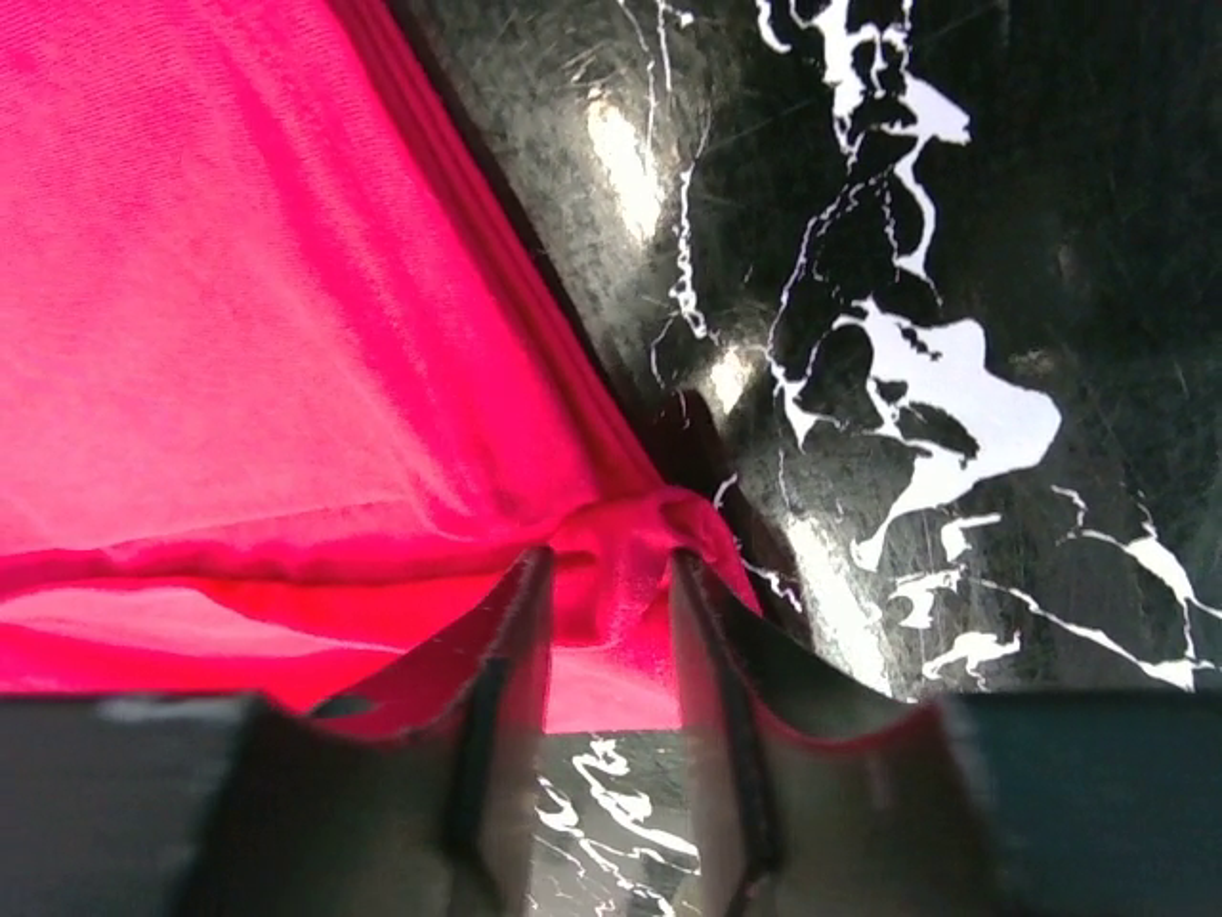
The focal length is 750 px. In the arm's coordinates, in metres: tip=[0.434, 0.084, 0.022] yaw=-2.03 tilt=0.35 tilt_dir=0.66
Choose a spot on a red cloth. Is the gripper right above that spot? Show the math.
Red cloth: at (302, 400)
Going straight down, the gripper lands at: (609, 564)
Error right in the picture ≈ -0.070 m
Error up in the picture ≈ 0.020 m
Picture right, in the arm's axes = (cos(yaw), sin(yaw)) = (cos(-2.03), sin(-2.03)) = (-0.443, -0.896)
Picture up, in the arm's axes = (-sin(yaw), cos(yaw)) = (0.896, -0.443)
Move = error right × picture right + error up × picture up = -0.070 × (-0.443, -0.896) + 0.020 × (0.896, -0.443) = (0.049, 0.054) m
New position = tip + move = (0.434, 0.084) + (0.049, 0.054) = (0.483, 0.138) m
Distance to move = √(0.049² + 0.054²) = 0.073 m
Lined up (within 0.02 m)? 0.073 ≥ 0.02, so no
